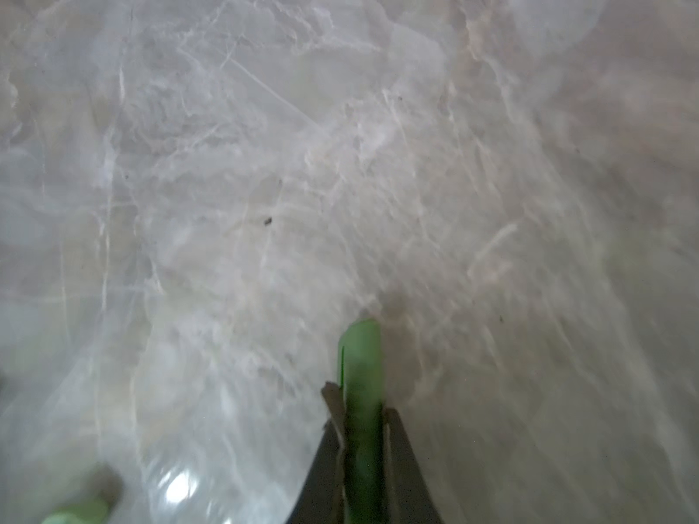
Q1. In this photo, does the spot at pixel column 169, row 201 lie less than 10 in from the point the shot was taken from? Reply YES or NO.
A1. YES

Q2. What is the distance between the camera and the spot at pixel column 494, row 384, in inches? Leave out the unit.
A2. 4.1

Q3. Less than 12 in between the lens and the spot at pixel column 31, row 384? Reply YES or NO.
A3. YES

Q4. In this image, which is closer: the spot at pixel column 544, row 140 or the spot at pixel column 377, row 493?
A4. spot at pixel column 377, row 493

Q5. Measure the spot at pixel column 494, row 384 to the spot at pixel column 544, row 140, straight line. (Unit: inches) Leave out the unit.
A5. 3.7

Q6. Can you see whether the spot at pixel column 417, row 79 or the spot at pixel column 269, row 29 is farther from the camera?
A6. spot at pixel column 269, row 29

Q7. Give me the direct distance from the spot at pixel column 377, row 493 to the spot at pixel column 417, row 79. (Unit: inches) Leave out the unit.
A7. 6.0

